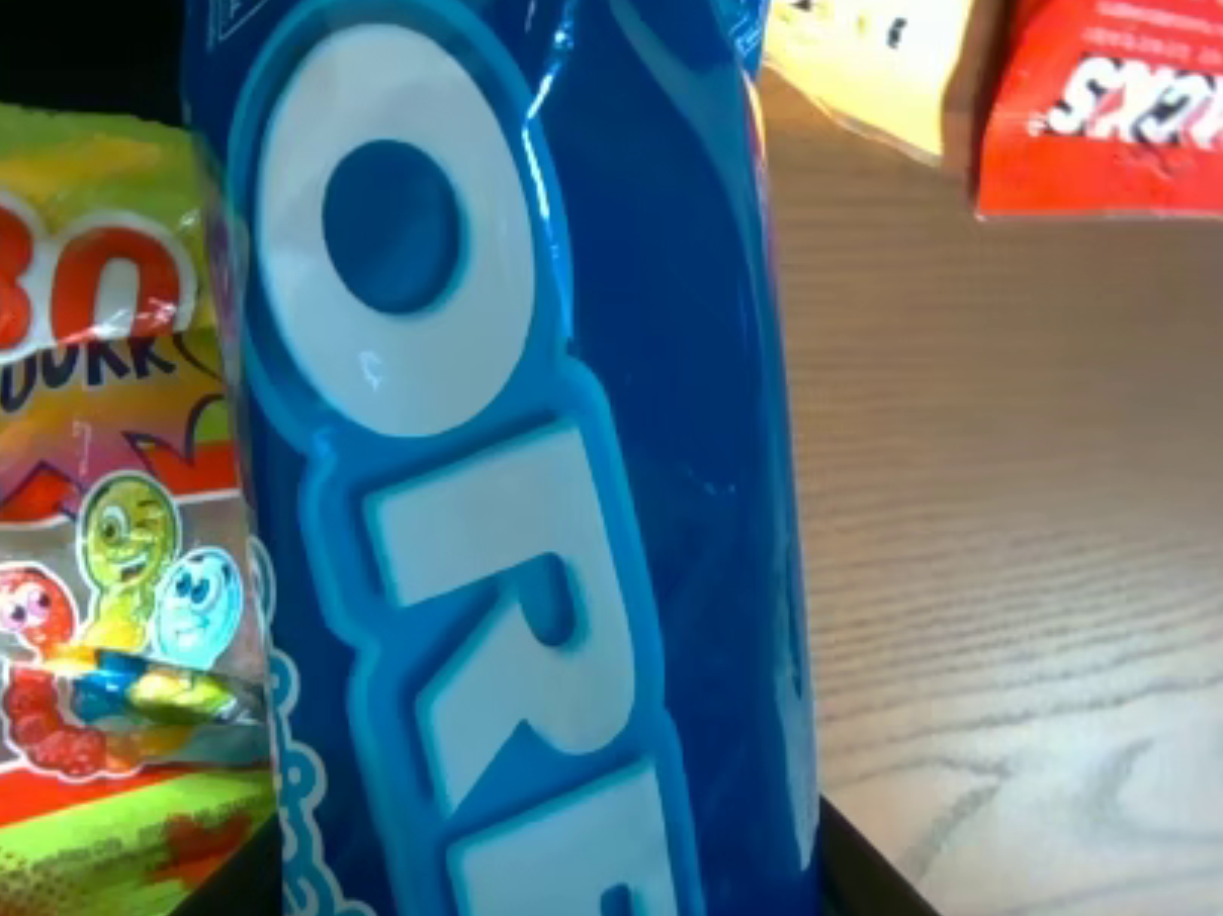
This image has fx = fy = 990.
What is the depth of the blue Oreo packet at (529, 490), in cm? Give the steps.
True size ~ 4.0 cm
Endpoints: (257, 506), (791, 476)
Size in pixels = sqrt((791 - 257)**2 + (506 - 476)**2) = 535 px
Distance = focal length * true size / size in pixels = 990 * 4.0 / 535 = 7.4 cm
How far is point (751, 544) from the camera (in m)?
0.073
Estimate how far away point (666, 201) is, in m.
0.070
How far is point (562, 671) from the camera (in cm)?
6.9
